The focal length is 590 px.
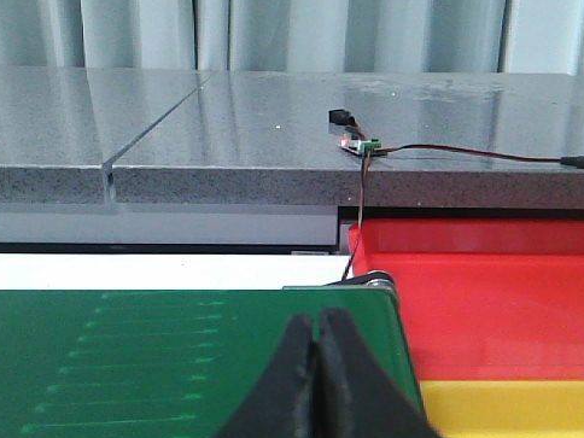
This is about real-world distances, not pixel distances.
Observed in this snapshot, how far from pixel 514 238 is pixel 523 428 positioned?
0.857 ft

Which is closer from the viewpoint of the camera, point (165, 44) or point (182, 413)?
point (182, 413)

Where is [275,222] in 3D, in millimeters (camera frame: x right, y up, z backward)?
(-17, -4, -609)

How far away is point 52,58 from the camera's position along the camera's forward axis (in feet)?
3.952

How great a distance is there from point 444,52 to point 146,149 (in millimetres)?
783

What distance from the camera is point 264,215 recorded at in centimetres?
60.6

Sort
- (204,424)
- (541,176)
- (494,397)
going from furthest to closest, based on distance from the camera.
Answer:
1. (541,176)
2. (494,397)
3. (204,424)

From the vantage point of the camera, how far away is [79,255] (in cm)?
62.0

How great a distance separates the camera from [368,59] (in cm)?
120.5

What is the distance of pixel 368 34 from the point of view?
3.900 ft

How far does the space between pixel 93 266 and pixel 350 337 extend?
0.538 metres

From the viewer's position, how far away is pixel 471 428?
14.72 inches

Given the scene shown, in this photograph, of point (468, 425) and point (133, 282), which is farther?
point (133, 282)

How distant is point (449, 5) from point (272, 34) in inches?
14.10

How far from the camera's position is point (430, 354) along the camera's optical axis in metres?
0.451

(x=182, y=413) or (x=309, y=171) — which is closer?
(x=182, y=413)

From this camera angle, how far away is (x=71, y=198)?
1.916 feet

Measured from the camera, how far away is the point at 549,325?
486 millimetres

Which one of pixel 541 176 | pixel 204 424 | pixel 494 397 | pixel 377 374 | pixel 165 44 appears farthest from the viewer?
pixel 165 44

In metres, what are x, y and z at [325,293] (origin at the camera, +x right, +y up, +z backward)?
(0.022, -0.050, -0.396)

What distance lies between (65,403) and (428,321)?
0.293 meters

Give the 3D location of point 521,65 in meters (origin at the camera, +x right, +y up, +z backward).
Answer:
(0.461, 0.307, -1.170)

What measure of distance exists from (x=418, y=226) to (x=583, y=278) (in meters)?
0.160
